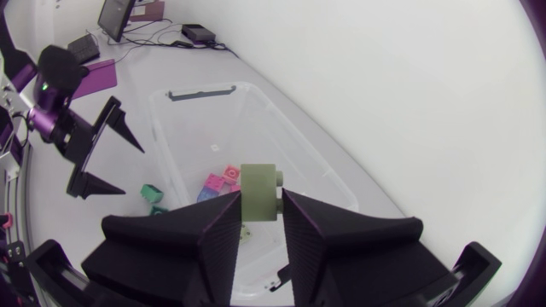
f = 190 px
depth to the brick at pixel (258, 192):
96mm.
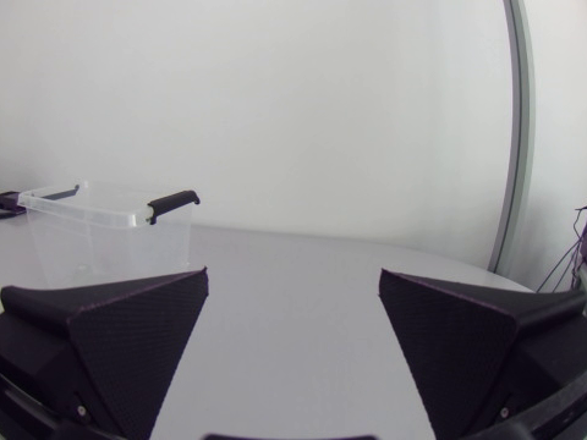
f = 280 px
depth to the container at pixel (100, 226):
242mm.
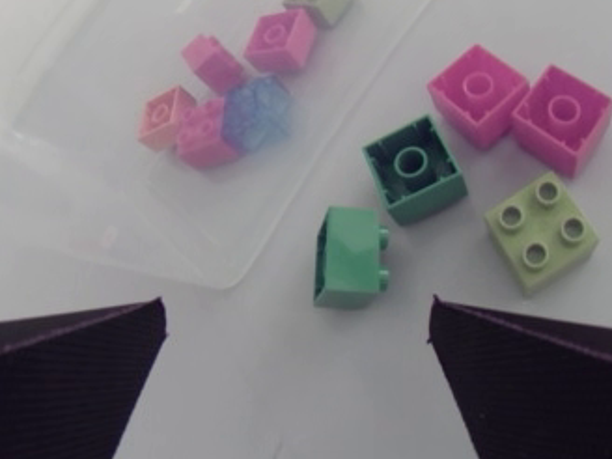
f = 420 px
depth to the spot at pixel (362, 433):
151mm.
